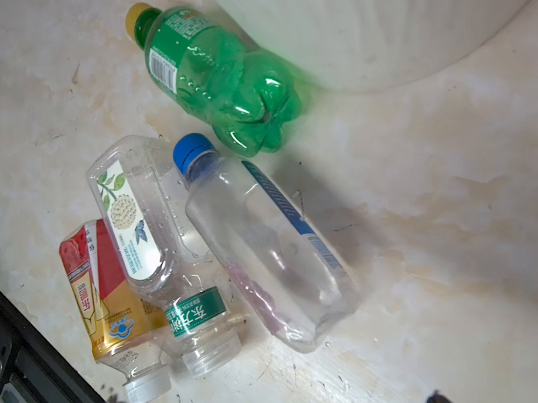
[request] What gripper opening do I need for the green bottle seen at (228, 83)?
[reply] 2.2 inches
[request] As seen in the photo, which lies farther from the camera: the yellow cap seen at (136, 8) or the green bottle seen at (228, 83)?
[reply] the yellow cap
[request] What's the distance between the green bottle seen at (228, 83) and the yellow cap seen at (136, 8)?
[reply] 4.8 inches
